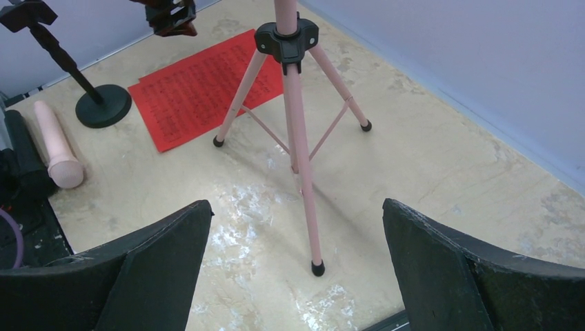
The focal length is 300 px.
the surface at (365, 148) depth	56 centimetres
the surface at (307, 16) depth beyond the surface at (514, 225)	28 centimetres
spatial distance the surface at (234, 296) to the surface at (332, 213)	20 centimetres
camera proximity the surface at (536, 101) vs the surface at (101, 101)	The surface at (536, 101)
